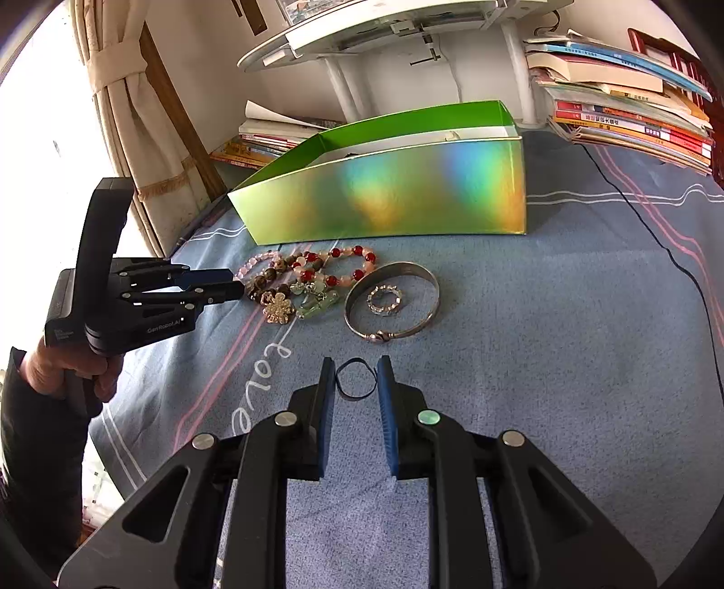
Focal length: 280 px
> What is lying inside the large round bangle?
a small beaded ring
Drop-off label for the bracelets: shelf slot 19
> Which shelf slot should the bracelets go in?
slot 19
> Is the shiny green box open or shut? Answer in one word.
Open
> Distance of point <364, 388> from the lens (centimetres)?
13.6
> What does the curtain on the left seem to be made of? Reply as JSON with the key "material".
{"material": "fabric"}
